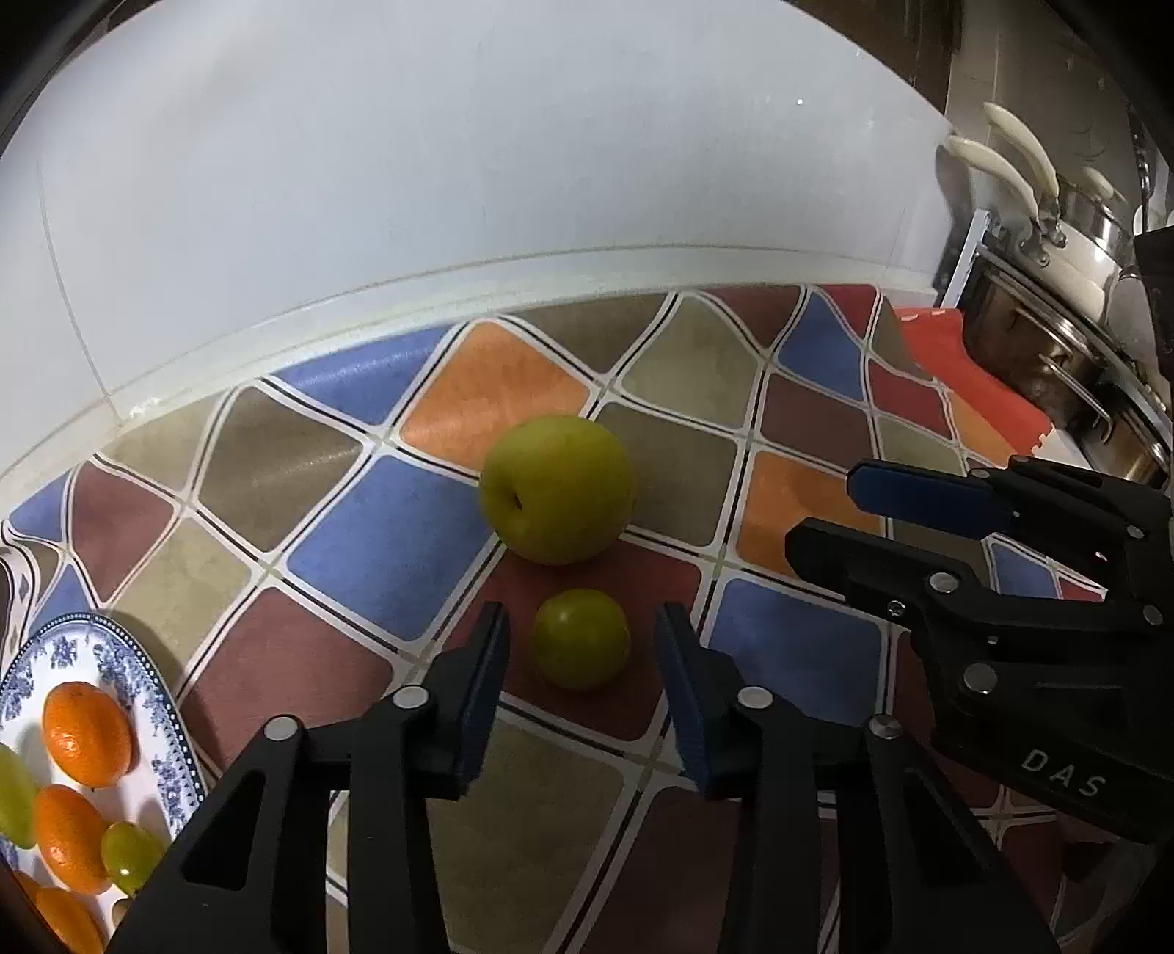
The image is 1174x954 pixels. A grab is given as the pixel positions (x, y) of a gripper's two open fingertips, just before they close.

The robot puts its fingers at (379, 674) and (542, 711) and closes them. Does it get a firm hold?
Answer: No

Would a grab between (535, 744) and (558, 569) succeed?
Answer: No

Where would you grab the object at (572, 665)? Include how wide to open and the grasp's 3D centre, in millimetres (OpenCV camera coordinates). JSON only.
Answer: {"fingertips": [[496, 641], [662, 662]], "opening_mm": 50, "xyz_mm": [-1, 45, 128]}

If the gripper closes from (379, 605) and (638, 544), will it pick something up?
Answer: No

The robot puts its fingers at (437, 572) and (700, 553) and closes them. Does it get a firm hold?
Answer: No

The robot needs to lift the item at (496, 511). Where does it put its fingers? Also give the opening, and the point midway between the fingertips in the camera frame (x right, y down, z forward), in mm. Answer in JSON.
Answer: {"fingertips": [[463, 534], [647, 500]], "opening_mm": 64, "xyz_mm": [-7, 6, 150]}

